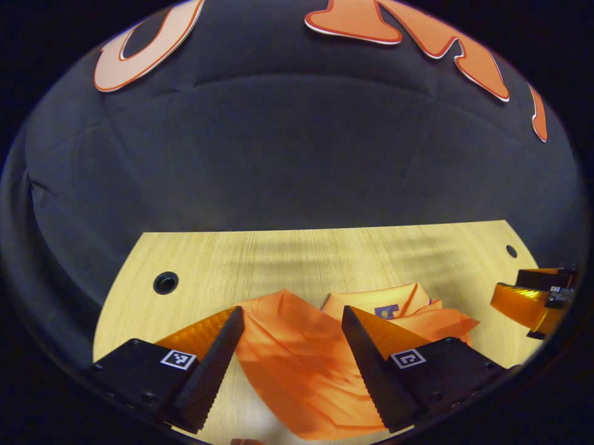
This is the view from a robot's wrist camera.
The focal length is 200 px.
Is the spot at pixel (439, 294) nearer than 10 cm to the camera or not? no
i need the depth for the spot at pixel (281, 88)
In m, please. about 0.191 m
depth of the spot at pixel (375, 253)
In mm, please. about 337 mm
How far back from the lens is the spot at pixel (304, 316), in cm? about 24.2 cm
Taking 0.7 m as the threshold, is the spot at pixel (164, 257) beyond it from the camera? no
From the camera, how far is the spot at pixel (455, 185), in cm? about 29.7 cm
